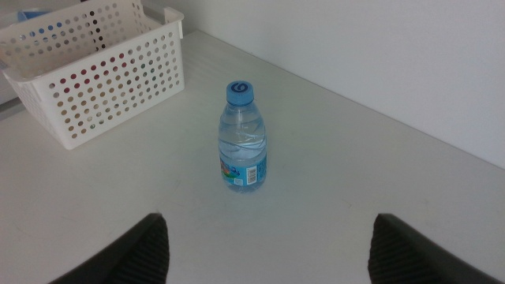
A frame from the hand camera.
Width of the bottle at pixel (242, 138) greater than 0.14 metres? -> No
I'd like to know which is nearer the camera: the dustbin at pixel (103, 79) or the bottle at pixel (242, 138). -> The bottle
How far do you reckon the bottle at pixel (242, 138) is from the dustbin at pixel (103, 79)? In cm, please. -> Approximately 25.6 centimetres
